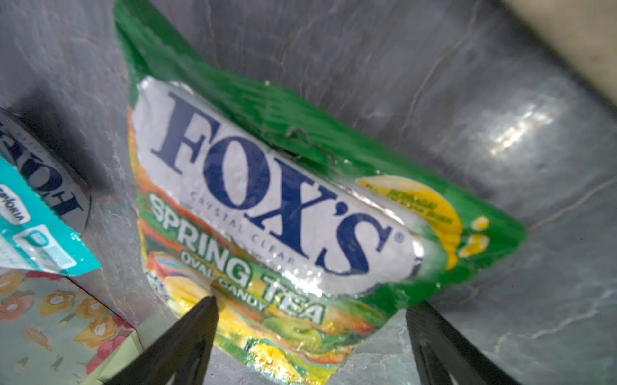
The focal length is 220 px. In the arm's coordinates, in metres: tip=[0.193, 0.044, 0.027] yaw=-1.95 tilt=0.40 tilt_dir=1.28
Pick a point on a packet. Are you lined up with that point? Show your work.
Packet: at (266, 187)
Where the gripper would land: (309, 308)
Error right in the picture ≈ -0.007 m
Error up in the picture ≈ 0.062 m
Picture right, in the arm's axes = (cos(yaw), sin(yaw)) = (cos(-1.95), sin(-1.95)) = (-0.370, -0.929)
Picture up, in the arm's axes = (-sin(yaw), cos(yaw)) = (0.929, -0.370)
Move = error right * picture right + error up * picture up = -0.007 * (-0.370, -0.929) + 0.062 * (0.929, -0.370) = (0.060, -0.016) m
Goal = tip + move = (0.193, 0.044) + (0.060, -0.016) = (0.253, 0.028) m
Distance to move = sqrt(0.060^2 + (-0.016)^2) = 0.062 m
Lined up (within 0.02 m)? 0.062 >= 0.02, so no
